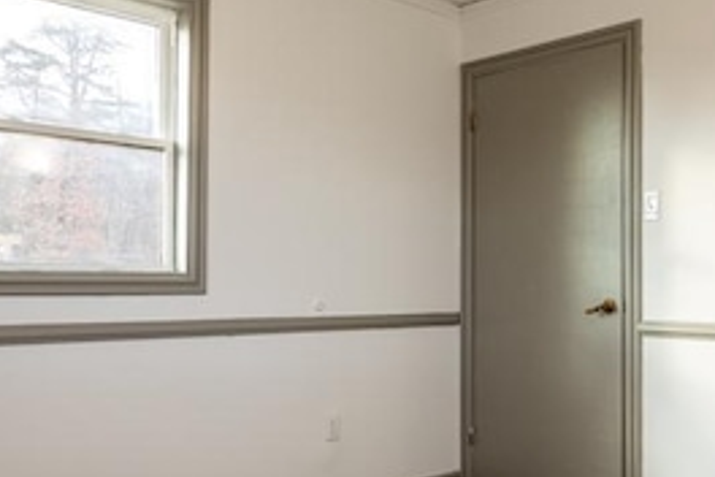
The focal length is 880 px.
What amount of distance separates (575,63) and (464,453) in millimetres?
1972

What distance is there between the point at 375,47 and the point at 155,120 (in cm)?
114

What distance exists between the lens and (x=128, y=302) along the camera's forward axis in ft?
11.2

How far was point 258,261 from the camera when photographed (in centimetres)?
375

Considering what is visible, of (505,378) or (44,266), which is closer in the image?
(44,266)

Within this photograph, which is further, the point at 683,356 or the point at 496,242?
the point at 496,242

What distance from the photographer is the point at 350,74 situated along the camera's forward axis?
13.5ft

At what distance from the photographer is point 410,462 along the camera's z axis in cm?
417

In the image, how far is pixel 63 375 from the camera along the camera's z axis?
3.24 meters

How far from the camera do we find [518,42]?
13.9 feet

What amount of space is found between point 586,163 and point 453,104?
3.01 ft

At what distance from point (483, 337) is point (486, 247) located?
1.46ft

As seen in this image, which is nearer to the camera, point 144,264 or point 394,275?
point 144,264

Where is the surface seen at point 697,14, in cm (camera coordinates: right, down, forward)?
(137, -90, 344)

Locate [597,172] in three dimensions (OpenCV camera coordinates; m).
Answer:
(1.06, -0.29, 3.77)

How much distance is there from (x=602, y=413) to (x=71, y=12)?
2608mm

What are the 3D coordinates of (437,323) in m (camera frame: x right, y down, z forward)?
(0.41, 0.43, 4.34)

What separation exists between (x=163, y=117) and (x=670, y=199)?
2.04m

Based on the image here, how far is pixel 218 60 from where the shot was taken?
369cm

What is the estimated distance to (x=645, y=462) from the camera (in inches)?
137

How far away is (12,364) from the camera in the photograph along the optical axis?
10.3 feet
